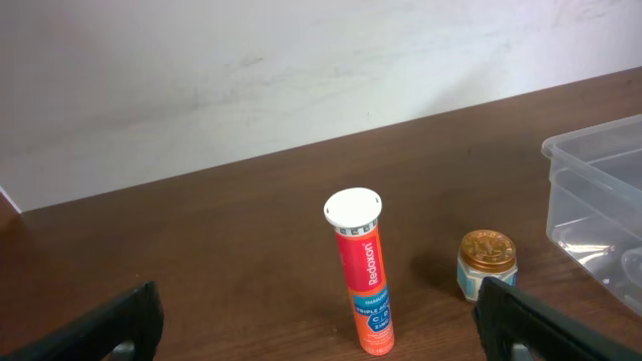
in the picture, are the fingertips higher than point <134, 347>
yes
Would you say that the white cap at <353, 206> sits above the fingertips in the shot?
yes
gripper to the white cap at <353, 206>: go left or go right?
right
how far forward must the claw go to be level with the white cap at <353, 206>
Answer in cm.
8.7
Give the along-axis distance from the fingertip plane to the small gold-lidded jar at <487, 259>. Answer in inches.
4.7
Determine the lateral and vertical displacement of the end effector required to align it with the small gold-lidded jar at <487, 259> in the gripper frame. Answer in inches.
right by 4.8, down by 3.4
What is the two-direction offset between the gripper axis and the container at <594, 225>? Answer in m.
right by 0.215, down by 0.071
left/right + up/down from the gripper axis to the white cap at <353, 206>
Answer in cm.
right by 1.8, down by 2.1
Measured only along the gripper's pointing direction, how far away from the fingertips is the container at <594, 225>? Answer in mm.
143
